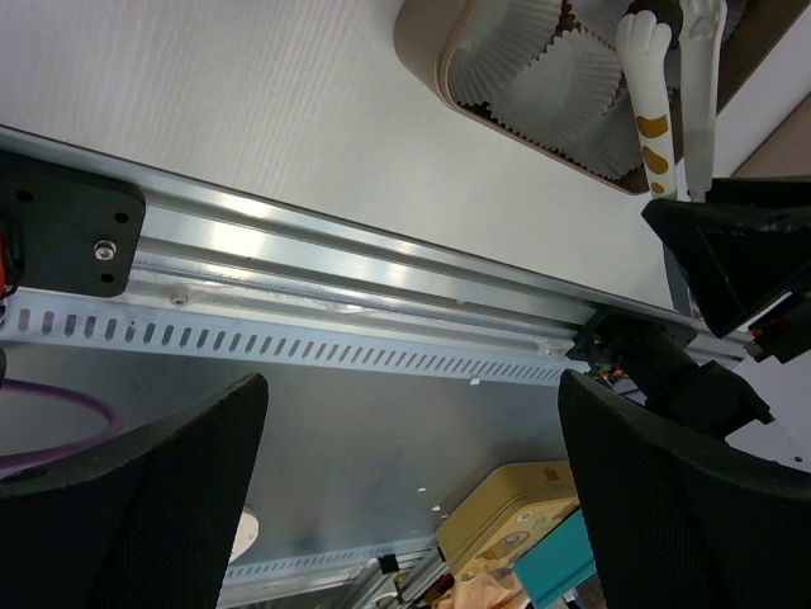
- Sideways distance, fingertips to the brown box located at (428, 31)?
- Looks like 1 centimeter to the right.
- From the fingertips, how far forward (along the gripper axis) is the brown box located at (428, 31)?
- The brown box located at (428, 31) is 15 centimeters ahead.
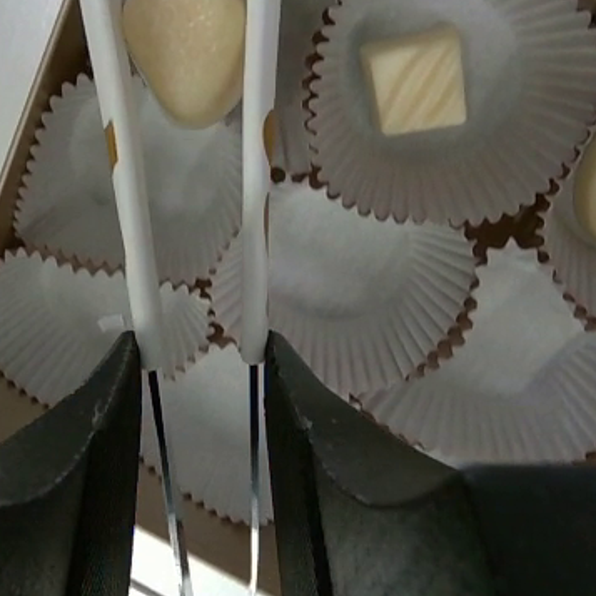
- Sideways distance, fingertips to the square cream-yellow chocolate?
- Looks like 6 centimeters to the right.
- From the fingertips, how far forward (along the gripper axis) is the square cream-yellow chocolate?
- The square cream-yellow chocolate is 7 centimeters ahead.
